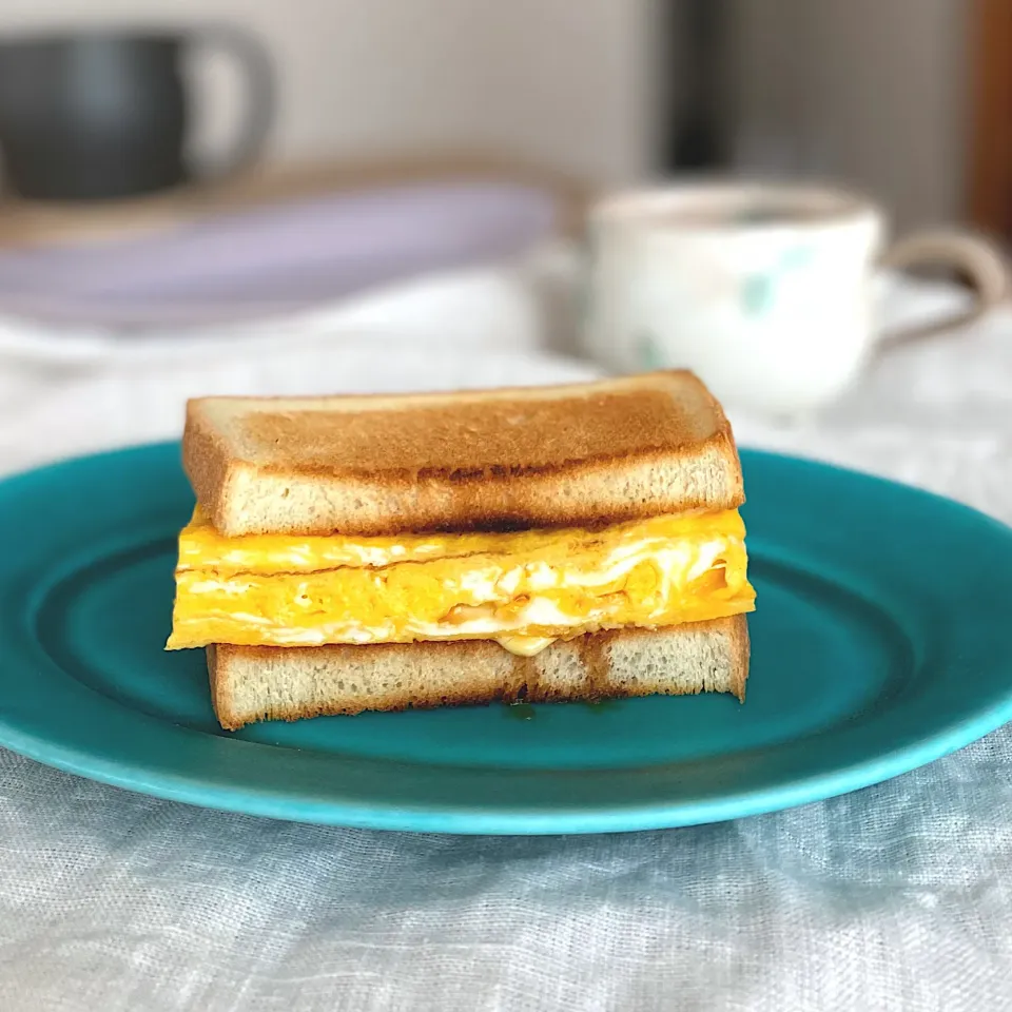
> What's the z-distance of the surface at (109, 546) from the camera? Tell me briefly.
The surface at (109, 546) sits about 47.8 cm away.
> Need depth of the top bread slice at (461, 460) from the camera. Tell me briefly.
Looks like 42.0 cm.
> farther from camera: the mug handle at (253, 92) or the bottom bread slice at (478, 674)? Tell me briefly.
The mug handle is the more distant one.
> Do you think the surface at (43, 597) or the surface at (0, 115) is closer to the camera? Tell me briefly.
the surface at (43, 597)
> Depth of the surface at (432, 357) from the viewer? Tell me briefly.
Estimated at 61.4 cm.
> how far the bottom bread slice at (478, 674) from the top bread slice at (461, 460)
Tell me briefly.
Just about 4.3 cm.
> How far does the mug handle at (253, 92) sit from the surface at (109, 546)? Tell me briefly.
That's roughly 47.9 cm.
